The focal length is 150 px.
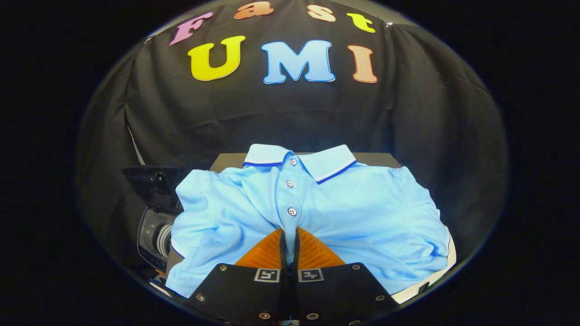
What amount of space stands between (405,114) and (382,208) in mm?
812

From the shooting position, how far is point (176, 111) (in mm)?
582

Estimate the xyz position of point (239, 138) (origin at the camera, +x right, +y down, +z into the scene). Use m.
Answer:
(-0.304, -0.194, 0.777)

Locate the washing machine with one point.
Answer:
(156,235)

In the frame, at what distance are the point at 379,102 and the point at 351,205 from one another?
0.828 metres

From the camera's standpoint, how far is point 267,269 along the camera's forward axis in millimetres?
68

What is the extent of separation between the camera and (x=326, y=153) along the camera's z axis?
0.792 feet

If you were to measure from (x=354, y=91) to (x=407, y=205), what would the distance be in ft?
2.433

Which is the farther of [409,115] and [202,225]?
[409,115]

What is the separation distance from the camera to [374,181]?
0.619 feet

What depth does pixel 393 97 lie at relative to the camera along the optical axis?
2.090ft

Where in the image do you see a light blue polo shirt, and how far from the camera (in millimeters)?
(344, 203), 167 millimeters

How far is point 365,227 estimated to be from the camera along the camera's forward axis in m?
0.135

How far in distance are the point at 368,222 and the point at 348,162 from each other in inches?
4.39

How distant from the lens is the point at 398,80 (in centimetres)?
55.2

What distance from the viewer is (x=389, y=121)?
726 mm

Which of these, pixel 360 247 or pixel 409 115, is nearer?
pixel 360 247

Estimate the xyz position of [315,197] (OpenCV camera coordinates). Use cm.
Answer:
(2.7, 4.0, 17.9)

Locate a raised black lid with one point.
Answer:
[152,180]

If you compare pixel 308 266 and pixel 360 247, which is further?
pixel 360 247
